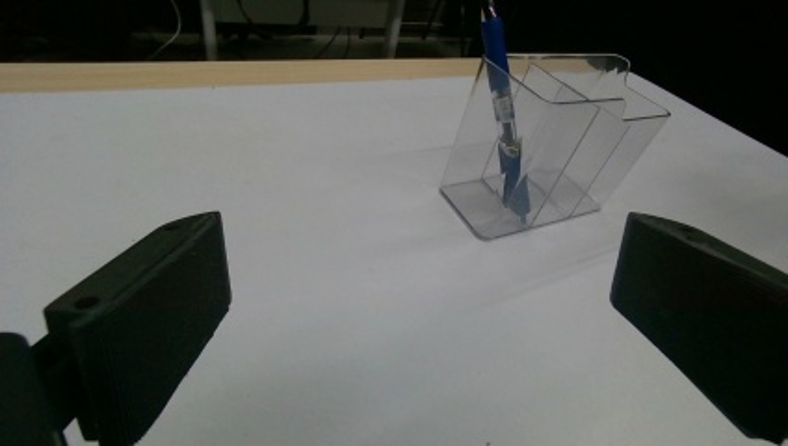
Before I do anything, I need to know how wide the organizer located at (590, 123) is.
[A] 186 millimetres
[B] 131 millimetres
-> B
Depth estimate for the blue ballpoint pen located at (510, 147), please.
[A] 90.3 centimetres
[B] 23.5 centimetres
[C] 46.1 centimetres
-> B
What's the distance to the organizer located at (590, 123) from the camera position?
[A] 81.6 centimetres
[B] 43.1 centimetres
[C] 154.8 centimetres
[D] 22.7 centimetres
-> D
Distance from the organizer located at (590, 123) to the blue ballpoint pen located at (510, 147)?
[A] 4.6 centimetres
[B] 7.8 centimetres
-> A
